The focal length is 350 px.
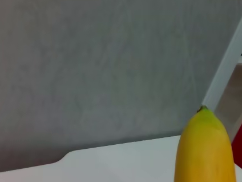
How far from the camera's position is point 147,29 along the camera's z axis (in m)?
0.596

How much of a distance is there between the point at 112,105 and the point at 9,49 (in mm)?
231

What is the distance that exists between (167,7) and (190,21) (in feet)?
0.241

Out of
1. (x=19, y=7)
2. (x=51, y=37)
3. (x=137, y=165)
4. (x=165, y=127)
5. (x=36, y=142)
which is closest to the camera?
(x=19, y=7)

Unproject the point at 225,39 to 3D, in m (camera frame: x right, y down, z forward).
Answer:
(0.226, -0.111, 0.748)

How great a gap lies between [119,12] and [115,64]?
0.093 meters

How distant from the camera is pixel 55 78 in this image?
53.4 cm

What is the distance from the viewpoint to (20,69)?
0.492 metres

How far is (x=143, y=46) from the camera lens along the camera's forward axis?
61.3 cm

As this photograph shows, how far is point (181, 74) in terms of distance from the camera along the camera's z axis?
28.21 inches

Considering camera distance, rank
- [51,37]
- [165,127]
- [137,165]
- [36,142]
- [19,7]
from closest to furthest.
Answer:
1. [19,7]
2. [51,37]
3. [36,142]
4. [137,165]
5. [165,127]

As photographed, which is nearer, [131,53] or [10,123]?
[10,123]

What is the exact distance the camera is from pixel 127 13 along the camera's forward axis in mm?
553

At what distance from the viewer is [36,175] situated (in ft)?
1.743

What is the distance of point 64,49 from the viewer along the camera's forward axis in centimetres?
51.6

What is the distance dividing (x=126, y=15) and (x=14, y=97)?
8.38 inches

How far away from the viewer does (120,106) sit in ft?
2.147

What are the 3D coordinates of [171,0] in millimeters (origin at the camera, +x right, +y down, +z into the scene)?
(87, -156, 596)

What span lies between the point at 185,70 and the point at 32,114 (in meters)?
0.330

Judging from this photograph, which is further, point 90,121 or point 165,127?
point 165,127

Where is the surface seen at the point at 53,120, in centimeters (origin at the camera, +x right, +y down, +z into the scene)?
(-11.1, 4.8, 57.4)

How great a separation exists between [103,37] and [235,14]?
0.326m

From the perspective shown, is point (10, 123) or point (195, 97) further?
point (195, 97)
